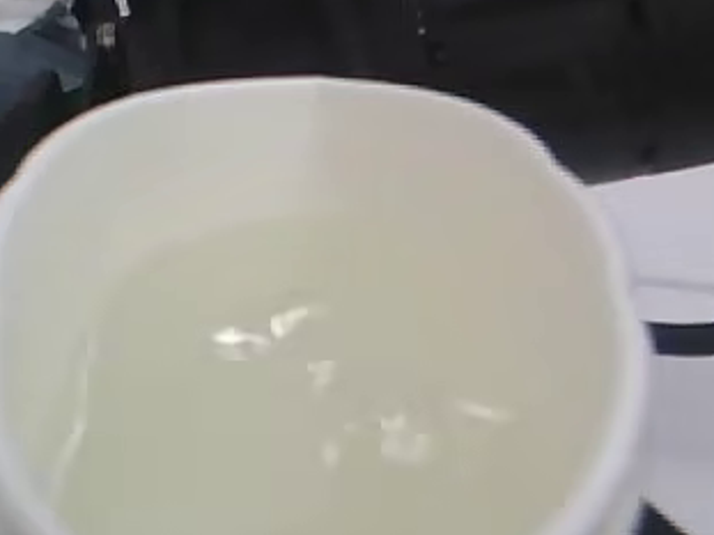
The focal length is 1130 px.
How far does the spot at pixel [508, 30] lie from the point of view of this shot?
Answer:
0.209 metres.
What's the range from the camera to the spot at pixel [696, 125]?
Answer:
0.218 metres.
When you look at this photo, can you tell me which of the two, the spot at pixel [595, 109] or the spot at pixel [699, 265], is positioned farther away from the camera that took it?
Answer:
The spot at pixel [699, 265].
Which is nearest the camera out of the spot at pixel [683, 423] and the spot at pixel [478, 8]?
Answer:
The spot at pixel [478, 8].
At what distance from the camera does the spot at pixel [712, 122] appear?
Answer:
0.218 metres.
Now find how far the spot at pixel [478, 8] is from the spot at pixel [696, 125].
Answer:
0.047 metres.
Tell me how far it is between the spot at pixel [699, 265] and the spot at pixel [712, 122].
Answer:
0.169 metres.
